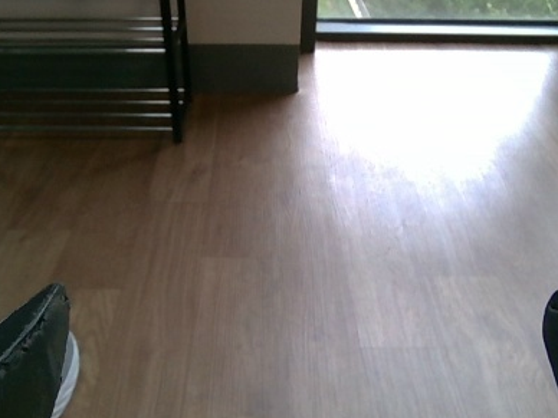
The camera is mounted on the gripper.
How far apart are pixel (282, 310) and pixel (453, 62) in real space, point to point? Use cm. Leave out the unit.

101.4

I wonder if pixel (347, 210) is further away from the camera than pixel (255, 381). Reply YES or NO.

YES

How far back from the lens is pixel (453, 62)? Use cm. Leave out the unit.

151.2

